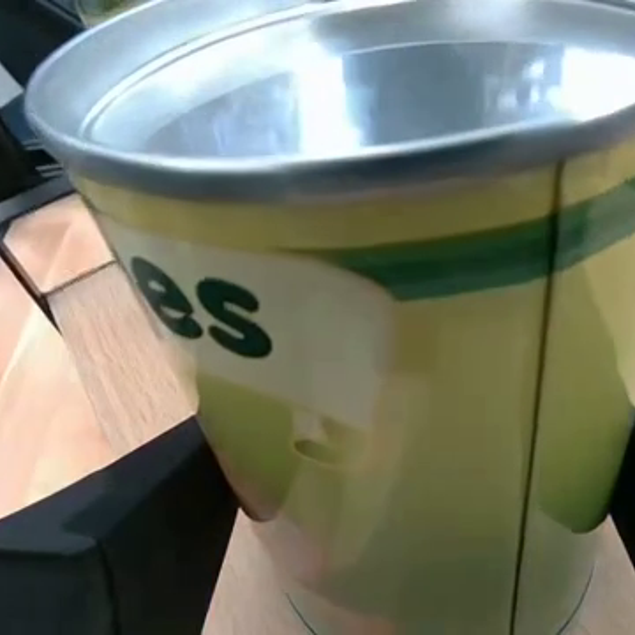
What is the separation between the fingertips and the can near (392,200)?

Looks like 70 millimeters.

